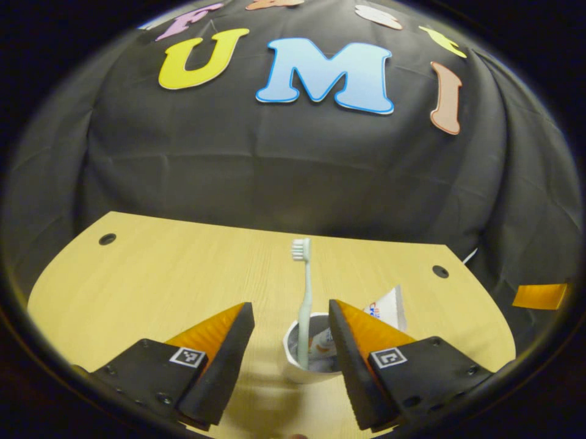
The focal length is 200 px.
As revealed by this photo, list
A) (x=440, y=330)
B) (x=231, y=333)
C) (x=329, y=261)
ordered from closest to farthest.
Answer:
(x=231, y=333), (x=440, y=330), (x=329, y=261)

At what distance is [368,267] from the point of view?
0.446 m

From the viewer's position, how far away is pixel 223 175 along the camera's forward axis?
0.567 m

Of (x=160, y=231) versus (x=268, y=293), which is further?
(x=160, y=231)

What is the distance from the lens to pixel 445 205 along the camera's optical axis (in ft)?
1.933

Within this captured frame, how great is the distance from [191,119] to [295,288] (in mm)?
616

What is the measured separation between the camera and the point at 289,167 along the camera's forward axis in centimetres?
56.5

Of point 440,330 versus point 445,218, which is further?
point 445,218

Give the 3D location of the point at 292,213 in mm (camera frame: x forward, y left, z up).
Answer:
(629, 3, 21)

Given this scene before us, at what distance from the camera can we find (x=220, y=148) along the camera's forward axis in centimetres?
53.1

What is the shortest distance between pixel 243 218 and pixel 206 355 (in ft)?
1.910

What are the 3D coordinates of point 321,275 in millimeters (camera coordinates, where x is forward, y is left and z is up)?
(408, -64, -139)

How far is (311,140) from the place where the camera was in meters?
0.532

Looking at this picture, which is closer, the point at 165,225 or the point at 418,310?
the point at 418,310

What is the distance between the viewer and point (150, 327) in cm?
20.8

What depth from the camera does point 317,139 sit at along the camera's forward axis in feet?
1.739

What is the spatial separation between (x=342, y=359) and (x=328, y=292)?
0.957 feet

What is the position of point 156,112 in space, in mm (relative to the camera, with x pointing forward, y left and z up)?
(446, 464, 421)

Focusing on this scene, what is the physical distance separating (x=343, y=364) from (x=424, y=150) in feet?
2.256

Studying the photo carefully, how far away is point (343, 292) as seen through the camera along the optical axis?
364 millimetres

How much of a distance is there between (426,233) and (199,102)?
0.972 m

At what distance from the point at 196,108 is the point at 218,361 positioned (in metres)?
0.676

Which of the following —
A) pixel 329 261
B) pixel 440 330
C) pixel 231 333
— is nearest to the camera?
pixel 231 333
